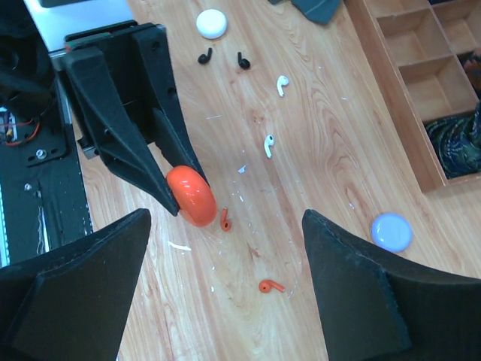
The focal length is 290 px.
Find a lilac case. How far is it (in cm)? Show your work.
Pixel: (392, 231)
Edges: (373, 222), (411, 241)
Apparent size = √((411 - 373)² + (241 - 222)²) = 42 px
Physical size ≈ 5.1 cm
Distance from the camera = focal length × physical size / apparent size = 290 × 5.1 / 42 = 35.2 cm
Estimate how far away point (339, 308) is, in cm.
9.9
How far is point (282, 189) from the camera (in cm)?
41.2
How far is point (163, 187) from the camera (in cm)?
21.2
